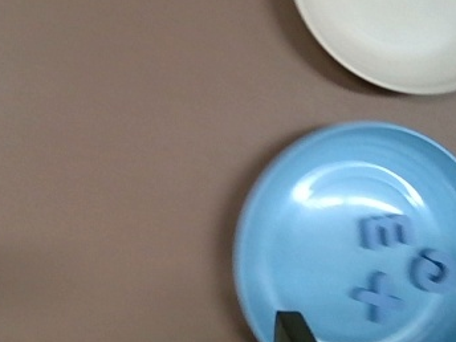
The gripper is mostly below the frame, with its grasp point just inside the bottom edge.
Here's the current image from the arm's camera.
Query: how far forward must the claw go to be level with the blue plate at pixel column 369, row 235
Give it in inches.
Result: The blue plate at pixel column 369, row 235: 8.5 inches.
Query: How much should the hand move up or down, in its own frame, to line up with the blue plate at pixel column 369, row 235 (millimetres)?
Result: Go 27 millimetres down.
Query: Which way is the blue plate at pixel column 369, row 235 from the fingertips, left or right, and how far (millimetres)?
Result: Should be 168 millimetres to the right.
